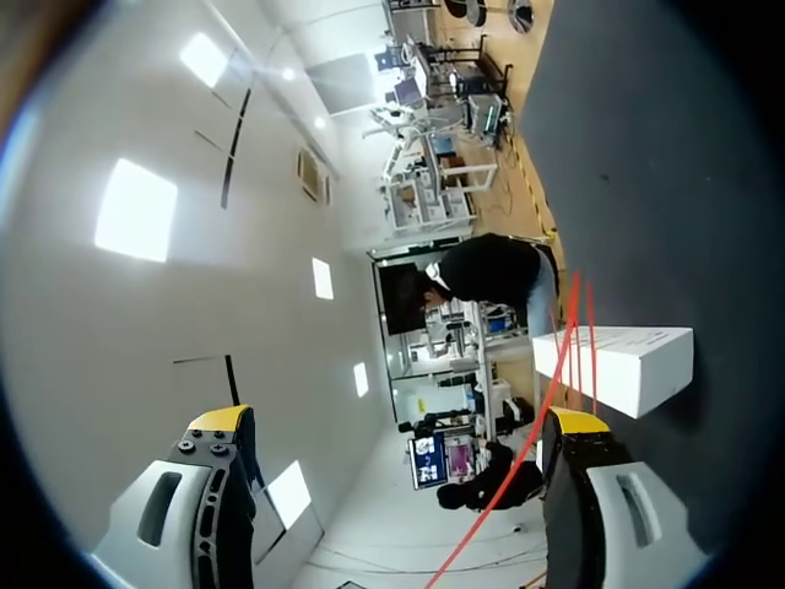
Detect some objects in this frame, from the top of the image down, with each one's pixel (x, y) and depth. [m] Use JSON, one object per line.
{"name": "computer monitor", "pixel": [407, 91], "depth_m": 1.707}
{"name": "white desk", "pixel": [490, 171], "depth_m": 2.665}
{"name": "computer monitor", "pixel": [400, 319], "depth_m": 2.277}
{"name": "white desk", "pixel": [491, 347], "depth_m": 1.807}
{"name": "computer monitor", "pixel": [459, 450], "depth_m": 2.208}
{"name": "computer monitor", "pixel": [427, 454], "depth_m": 2.202}

